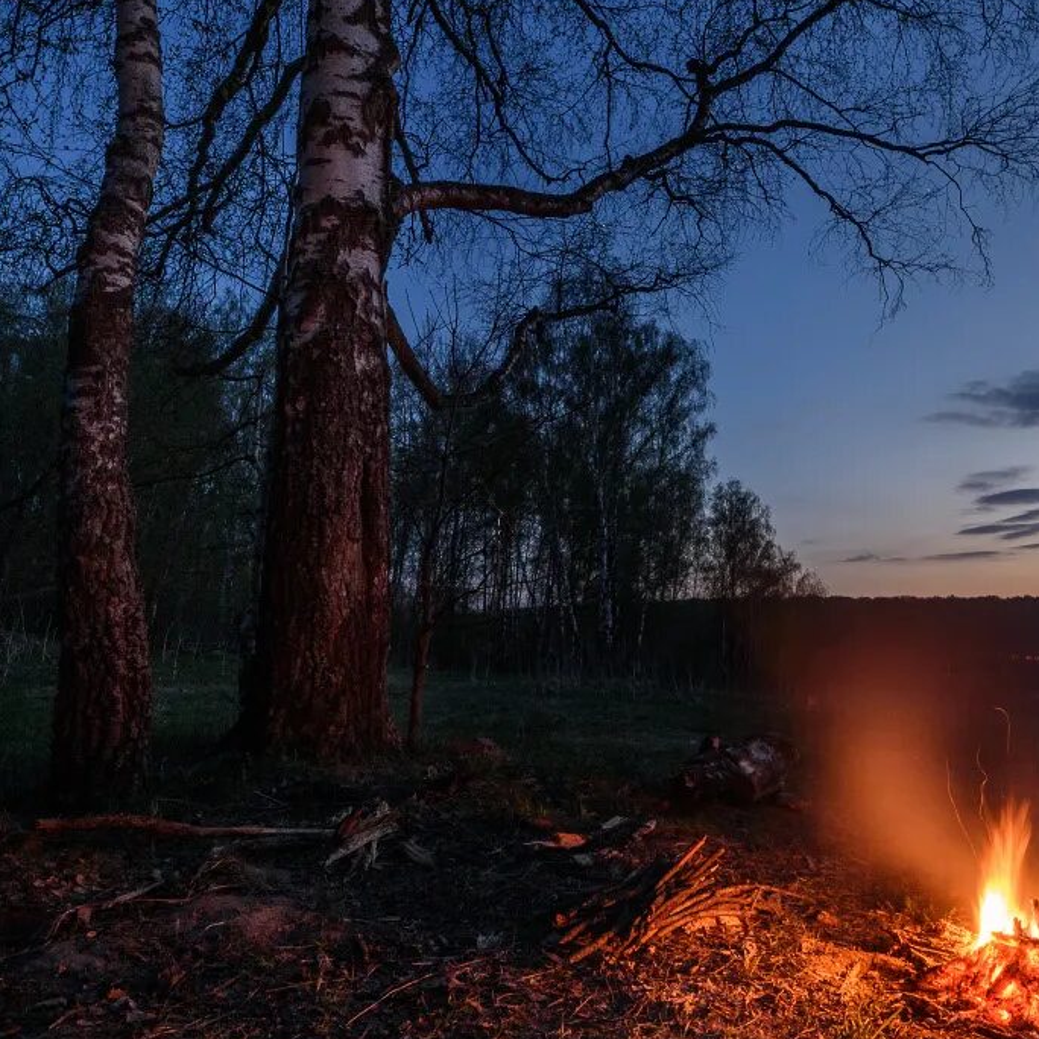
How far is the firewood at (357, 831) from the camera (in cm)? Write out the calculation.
Endpoints: (382, 800), (328, 869)
Physical span ≈ 36.1 cm
Span in pixels = √((382 − 328)² + (869 − 800)²) = 88 px
Focal length ≈ 980 px
Distance = focal length × physical span ÷ span in pixels = 980 × 36.1 ÷ 88 = 402.0 cm
